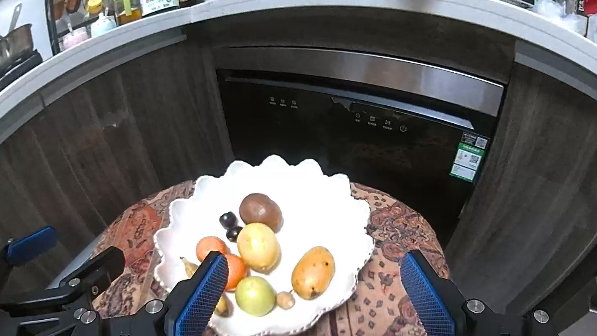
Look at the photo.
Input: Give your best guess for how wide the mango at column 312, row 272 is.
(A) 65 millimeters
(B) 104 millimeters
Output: A
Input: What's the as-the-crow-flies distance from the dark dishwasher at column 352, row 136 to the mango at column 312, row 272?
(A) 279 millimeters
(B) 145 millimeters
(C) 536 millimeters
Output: A
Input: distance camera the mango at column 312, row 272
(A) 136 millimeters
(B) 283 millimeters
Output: B
